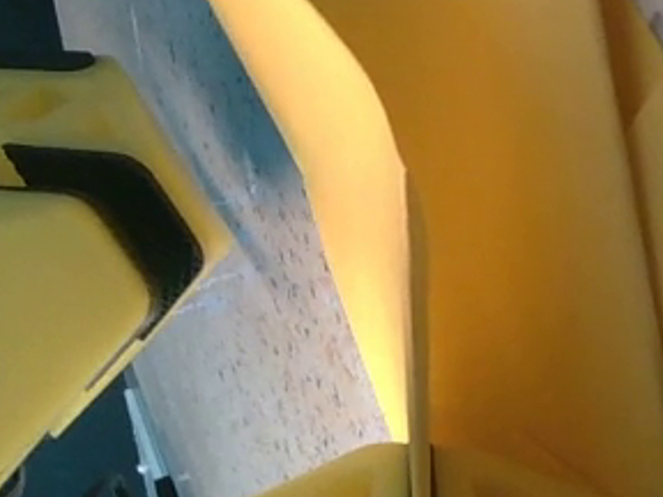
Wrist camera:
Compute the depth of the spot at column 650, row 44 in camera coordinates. 2.3 in
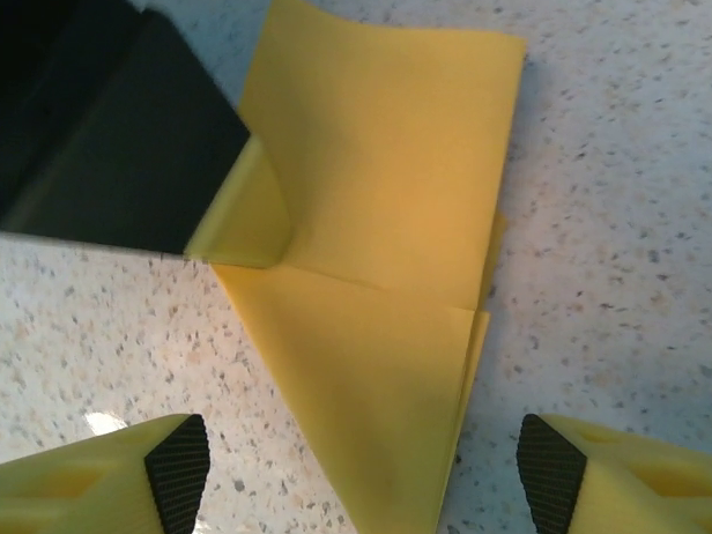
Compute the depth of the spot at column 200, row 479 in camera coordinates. 3.5 in
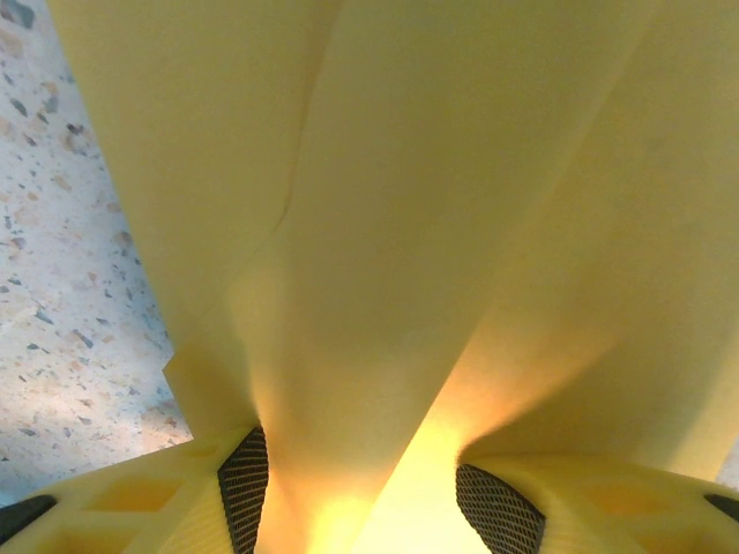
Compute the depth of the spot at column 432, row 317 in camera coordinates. 2.7 in
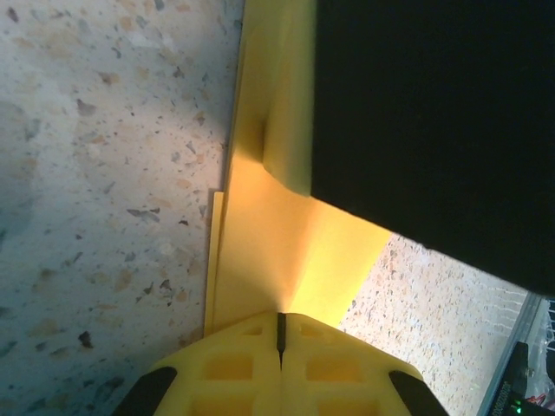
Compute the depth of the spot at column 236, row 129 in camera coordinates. 3.2 in
